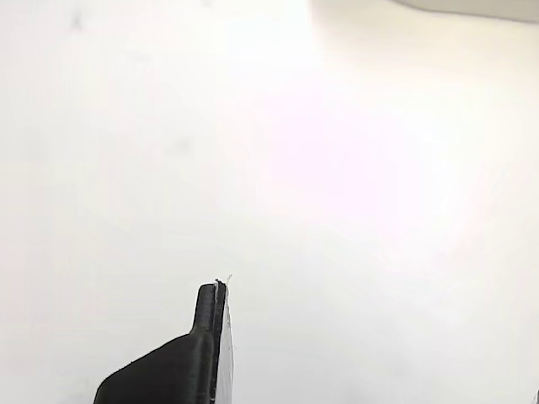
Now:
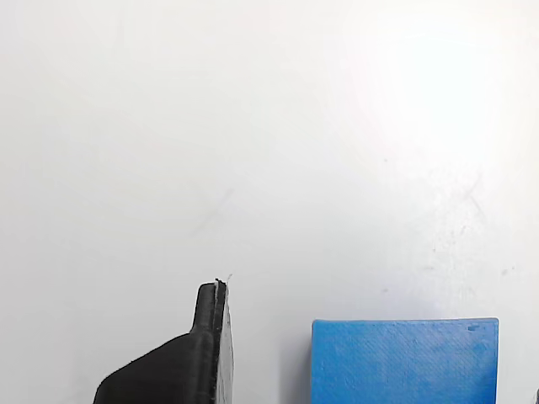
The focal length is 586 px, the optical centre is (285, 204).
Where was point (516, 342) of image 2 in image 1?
out of view
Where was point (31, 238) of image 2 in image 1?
out of view
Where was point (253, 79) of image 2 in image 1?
[23, 260]
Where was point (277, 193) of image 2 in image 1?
[32, 342]
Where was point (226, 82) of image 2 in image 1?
[8, 261]
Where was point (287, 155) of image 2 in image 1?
[39, 317]
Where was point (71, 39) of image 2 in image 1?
out of view
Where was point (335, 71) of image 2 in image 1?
[74, 255]
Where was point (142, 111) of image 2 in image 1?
out of view
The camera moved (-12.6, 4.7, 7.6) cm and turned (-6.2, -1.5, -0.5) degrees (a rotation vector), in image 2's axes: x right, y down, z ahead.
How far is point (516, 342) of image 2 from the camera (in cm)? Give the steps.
Match in image 1: out of view, so can't triangulate
Estimated depth ≈ 19.1 cm
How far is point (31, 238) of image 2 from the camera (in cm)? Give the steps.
Match in image 1: out of view, so can't triangulate
Estimated depth ≈ 20.6 cm
